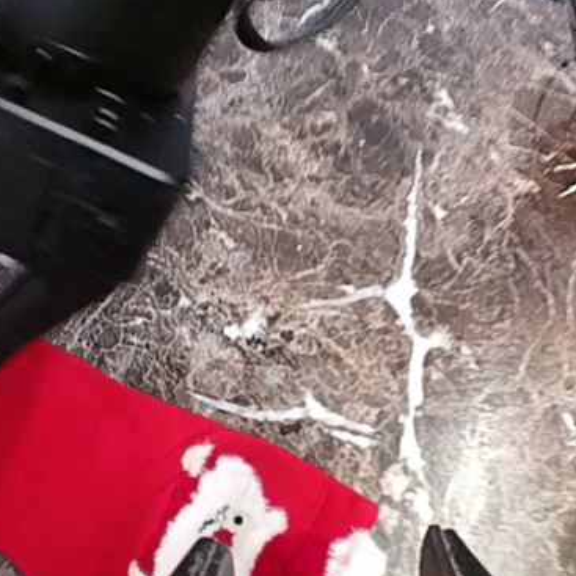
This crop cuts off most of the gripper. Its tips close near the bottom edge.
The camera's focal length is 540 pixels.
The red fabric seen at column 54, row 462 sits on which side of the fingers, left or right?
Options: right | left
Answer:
left
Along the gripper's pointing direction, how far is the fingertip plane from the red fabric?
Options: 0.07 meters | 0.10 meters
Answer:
0.07 meters
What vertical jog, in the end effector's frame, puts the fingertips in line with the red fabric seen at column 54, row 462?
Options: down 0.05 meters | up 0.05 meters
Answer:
down 0.05 meters
